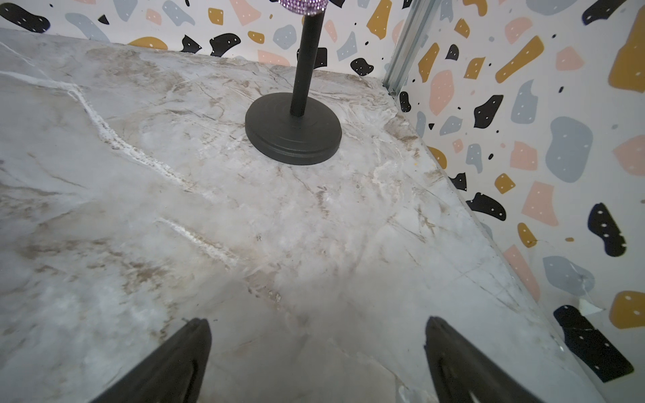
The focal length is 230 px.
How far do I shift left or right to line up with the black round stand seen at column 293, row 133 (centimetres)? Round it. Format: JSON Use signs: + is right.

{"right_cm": -3}

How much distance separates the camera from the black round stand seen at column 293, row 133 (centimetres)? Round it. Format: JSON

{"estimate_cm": 24}

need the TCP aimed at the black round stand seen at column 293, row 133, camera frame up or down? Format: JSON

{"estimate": "up"}

